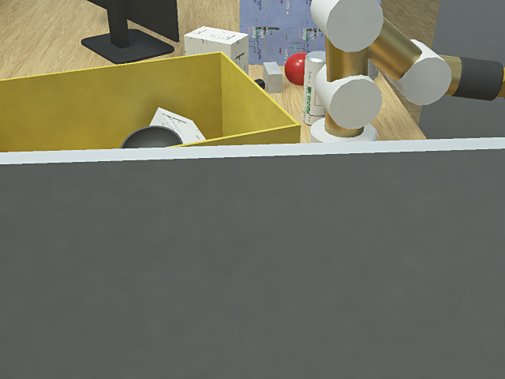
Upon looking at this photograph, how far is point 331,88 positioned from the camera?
0.959 m

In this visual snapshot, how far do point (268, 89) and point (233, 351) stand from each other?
761 mm

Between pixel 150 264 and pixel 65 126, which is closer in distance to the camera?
pixel 150 264

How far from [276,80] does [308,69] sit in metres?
0.185

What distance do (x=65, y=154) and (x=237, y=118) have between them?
0.505 meters

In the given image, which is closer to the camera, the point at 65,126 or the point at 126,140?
the point at 126,140

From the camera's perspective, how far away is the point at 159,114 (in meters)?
0.937

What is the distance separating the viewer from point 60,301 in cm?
54.0

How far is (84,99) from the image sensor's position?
924mm

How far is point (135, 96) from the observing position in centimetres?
95.4

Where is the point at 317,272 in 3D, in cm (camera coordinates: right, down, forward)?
(6.1, 7.7, 54.4)

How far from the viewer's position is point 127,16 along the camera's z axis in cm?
144.2

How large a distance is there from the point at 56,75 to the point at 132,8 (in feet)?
1.910

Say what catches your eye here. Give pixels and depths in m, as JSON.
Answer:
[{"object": "monitor", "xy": [138, 40], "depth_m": 1.524}]

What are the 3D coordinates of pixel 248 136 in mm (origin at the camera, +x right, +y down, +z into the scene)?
(-5, -65, 720)

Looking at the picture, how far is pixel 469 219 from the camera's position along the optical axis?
52.3 cm

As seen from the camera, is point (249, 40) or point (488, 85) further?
point (249, 40)

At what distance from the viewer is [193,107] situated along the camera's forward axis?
1004 millimetres
